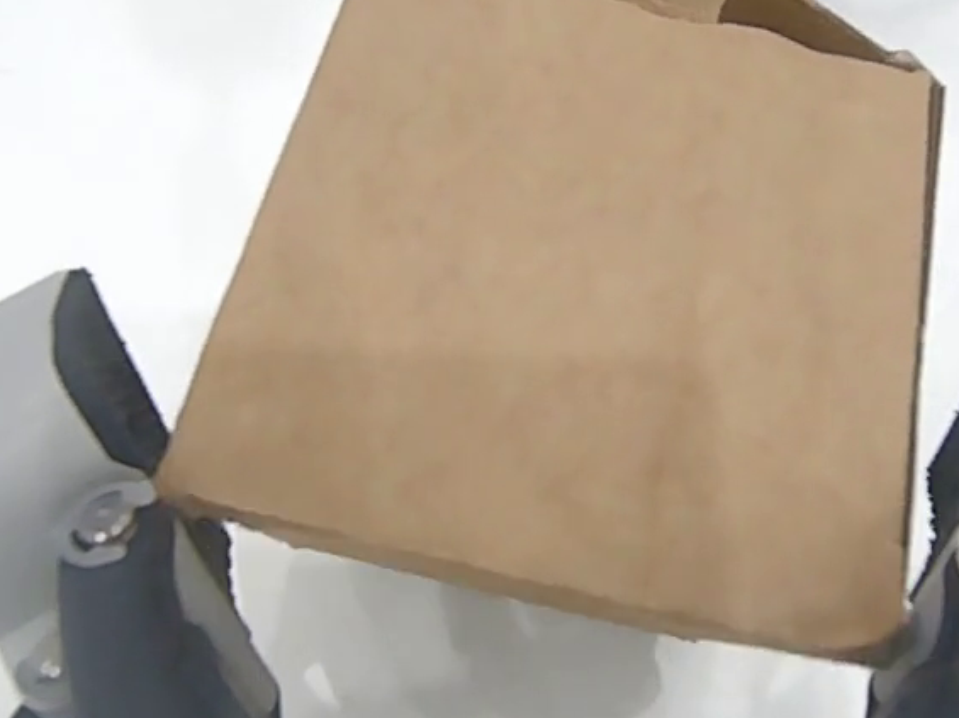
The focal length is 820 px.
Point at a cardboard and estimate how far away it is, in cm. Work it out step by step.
Location: (572, 318)
Edge pixels: (291, 134), (924, 287)
Size in pixels = √((924 - 291)² + (287 - 134)²) = 651 px
True size ≈ 7.9 cm
Depth = focal length × true size / size in pixels = 820 × 7.9 / 651 = 10.0 cm
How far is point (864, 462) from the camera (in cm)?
9.0
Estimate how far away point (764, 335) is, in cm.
9.3
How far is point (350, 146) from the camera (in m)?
0.097
